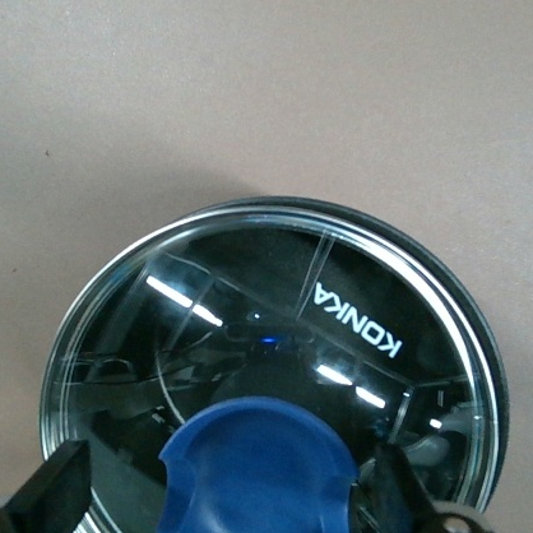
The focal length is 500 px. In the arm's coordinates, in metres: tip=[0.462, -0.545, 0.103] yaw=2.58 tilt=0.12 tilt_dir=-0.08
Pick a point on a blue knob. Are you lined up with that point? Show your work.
Blue knob: at (260, 491)
Spot straight below the gripper: (233, 472)
Gap right in the picture ≈ 0.012 m
Gap up in the picture ≈ 0.007 m (measured parallel to the ground, though from here the point appears below the landing spot)
Picture right, in the arm's axes = (cos(yaw), sin(yaw)) = (cos(2.58), sin(2.58)) = (-0.846, 0.533)
Picture up, in the arm's axes = (-sin(yaw), cos(yaw)) = (-0.533, -0.846)
Move = gap right × picture right + gap up × picture up = 0.012 × (-0.846, 0.533) + 0.007 × (-0.533, -0.846) = (-0.014, 0.000) m
Target = tip + move = (0.462, -0.545) + (-0.014, 0.000) = (0.448, -0.545) m
Length of the move = √((-0.014)² + 0.000²) = 0.014 m
Lined up (within 0.02 m)? 0.014 < 0.02, so yes
